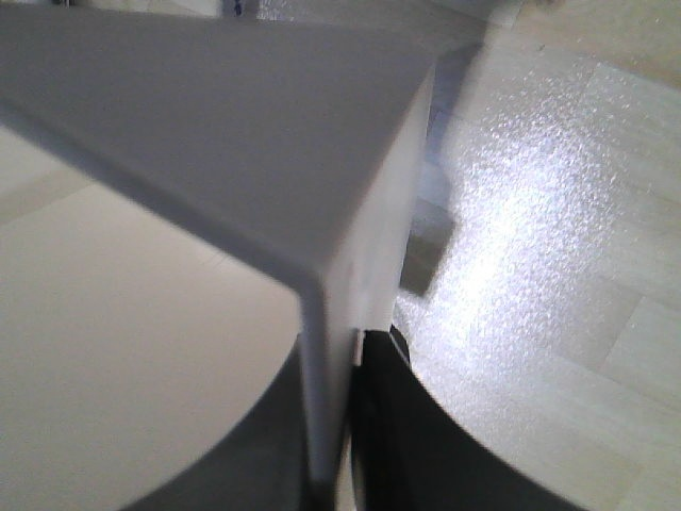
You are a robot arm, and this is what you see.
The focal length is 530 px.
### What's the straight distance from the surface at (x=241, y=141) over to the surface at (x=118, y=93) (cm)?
That's roughly 2.5 cm.

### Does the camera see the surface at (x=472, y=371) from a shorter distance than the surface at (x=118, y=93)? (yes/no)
no

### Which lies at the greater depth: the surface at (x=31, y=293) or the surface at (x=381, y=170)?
the surface at (x=31, y=293)

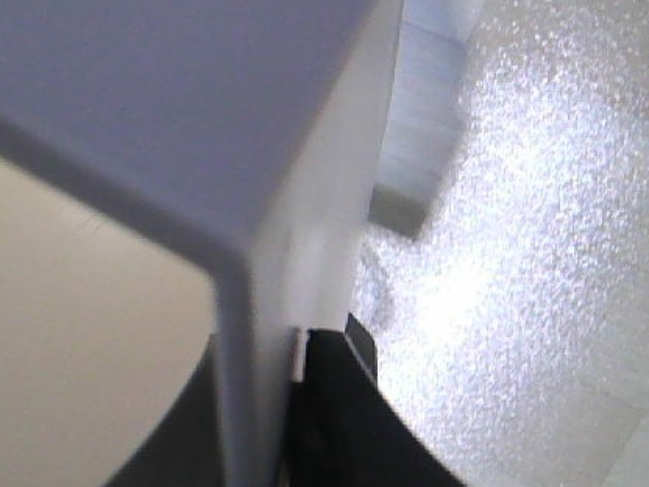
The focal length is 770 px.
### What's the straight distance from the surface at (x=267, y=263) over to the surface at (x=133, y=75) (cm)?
That's roughly 3.4 cm.

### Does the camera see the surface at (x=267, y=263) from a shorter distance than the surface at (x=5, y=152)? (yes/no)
yes

